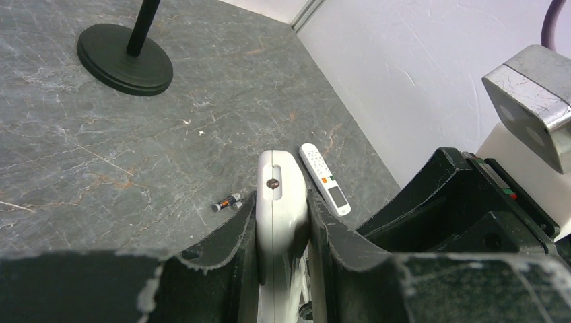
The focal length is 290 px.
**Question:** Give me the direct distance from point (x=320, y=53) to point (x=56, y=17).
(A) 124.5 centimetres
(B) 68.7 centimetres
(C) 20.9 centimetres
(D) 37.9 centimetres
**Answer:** B

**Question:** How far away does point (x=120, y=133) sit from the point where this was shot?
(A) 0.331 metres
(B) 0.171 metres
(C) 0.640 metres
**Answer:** A

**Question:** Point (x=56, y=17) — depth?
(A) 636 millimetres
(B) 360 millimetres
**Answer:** B

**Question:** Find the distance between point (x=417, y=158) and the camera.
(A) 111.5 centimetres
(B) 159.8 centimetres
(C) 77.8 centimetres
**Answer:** C

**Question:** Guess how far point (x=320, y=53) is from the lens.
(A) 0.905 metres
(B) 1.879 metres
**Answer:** A

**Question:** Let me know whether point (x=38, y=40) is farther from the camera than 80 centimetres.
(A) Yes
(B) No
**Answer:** B

